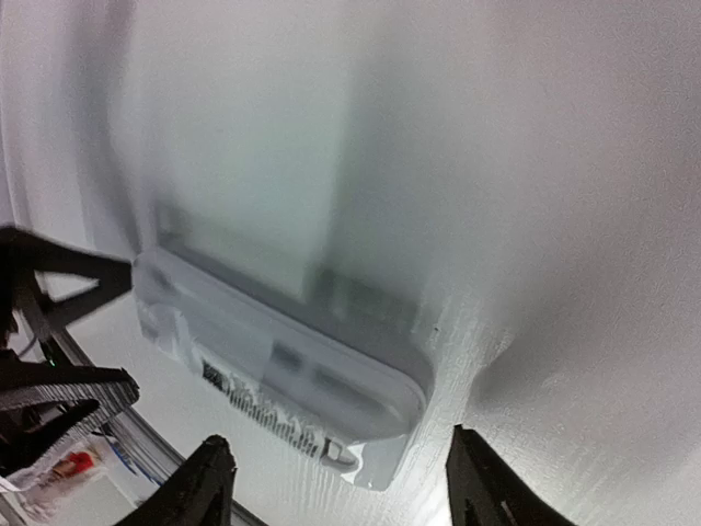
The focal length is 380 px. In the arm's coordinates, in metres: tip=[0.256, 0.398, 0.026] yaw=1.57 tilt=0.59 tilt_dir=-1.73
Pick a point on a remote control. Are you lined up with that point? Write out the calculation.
Remote control: at (290, 367)
Going straight down, the gripper lands at: (351, 442)
Offset right in the image ≈ -0.025 m
Offset up in the image ≈ 0.013 m
Image right, in the arm's axes = (cos(yaw), sin(yaw)) = (cos(1.57), sin(1.57)) = (0.001, 1.000)
Image up, in the arm's axes = (-sin(yaw), cos(yaw)) = (-1.000, 0.001)
Move = offset right × image right + offset up × image up = -0.025 × (0.001, 1.000) + 0.013 × (-1.000, 0.001) = (-0.013, -0.025) m
Target = tip + move = (0.256, 0.398) + (-0.013, -0.025) = (0.243, 0.373) m
Length of the move = √((-0.013)² + (-0.025)²) = 0.028 m
Lined up (within 0.02 m)? 0.028 ≥ 0.02, so no
